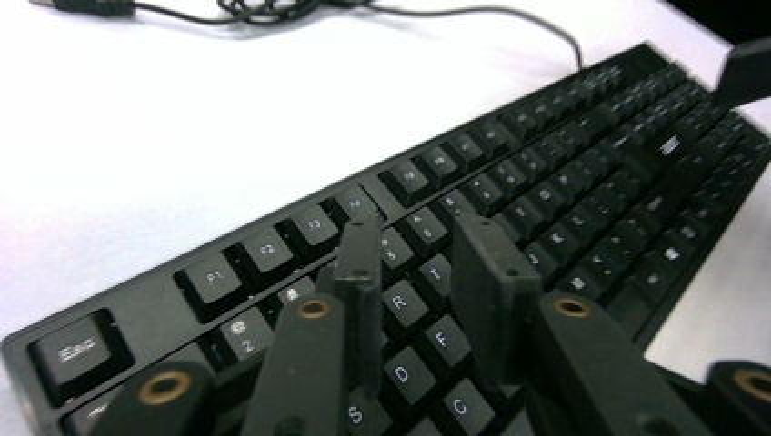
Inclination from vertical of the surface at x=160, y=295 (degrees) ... 87
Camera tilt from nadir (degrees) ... 37
